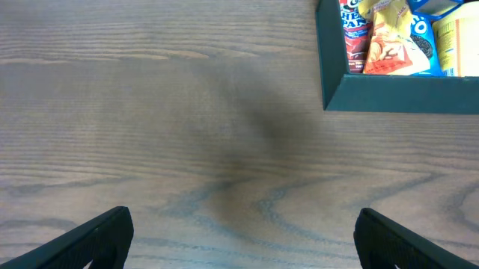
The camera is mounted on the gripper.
Prompt: How far is the blue Oreo pack at pixel (421, 28) laterally from where the fingertips are?
Response: 20.4 centimetres right

Prompt: Tell me the sideways distance I'd have to cover to line up with the container at pixel (456, 28).
Response: 23.8 centimetres right

Prompt: The blue Oreo pack at pixel (421, 28): how far above or below the gripper axis, as the wrist camera sees it?
Response: 6.0 centimetres up

Prompt: How far must you still advance to be level with the blue Oreo pack at pixel (421, 28)?
Response: 22.7 centimetres

Prompt: 50 centimetres forward along the gripper axis — would that still leave it short of the container at pixel (456, 28)? (Y/N)
Response: N

Prompt: End effector frame, image vertical: up or down toward the container at pixel (456, 28)?
Response: up

